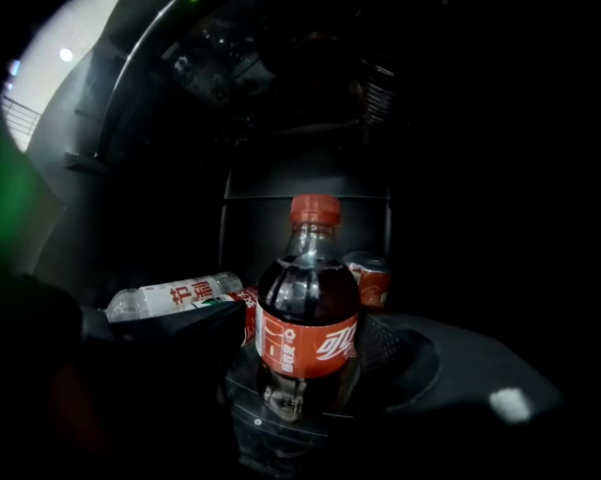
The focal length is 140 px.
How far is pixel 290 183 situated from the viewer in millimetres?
215

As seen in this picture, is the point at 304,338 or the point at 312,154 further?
the point at 312,154

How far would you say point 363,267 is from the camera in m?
0.13

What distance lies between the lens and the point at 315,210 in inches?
2.99

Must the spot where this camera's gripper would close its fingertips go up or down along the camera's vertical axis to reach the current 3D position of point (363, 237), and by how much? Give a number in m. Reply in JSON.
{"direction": "up", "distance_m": 0.052}

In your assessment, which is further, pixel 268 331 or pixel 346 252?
pixel 346 252

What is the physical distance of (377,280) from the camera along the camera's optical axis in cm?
12.8

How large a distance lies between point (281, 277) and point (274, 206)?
0.17 m

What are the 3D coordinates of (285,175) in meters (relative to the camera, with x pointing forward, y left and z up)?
(0.217, 0.019, 0.098)

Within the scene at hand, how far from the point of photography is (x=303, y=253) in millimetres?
74

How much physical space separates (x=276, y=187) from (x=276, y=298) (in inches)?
7.60

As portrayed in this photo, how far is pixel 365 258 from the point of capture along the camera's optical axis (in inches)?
5.84

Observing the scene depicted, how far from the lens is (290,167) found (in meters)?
0.21

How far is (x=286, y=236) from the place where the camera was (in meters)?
0.22

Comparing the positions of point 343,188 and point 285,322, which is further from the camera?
point 343,188

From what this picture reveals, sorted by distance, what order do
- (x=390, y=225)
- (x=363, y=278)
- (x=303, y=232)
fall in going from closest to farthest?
(x=303, y=232) → (x=363, y=278) → (x=390, y=225)

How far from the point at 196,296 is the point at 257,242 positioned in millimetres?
123

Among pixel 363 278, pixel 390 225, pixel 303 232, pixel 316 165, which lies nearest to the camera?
pixel 303 232

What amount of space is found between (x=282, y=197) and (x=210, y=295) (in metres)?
0.18

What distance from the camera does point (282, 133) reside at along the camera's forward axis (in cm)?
22.0

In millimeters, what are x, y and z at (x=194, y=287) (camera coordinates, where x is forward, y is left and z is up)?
(167, 144, -71)

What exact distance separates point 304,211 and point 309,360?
7.8cm

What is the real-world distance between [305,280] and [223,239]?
239 mm

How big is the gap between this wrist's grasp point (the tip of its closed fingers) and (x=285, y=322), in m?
0.05

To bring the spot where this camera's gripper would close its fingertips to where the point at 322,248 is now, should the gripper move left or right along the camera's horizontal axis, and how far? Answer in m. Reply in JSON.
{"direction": "right", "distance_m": 0.021}

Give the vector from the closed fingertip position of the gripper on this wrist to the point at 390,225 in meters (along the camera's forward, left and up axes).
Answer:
(0.059, -0.128, 0.068)

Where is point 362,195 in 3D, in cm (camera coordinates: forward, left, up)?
(18.2, -8.9, 5.7)
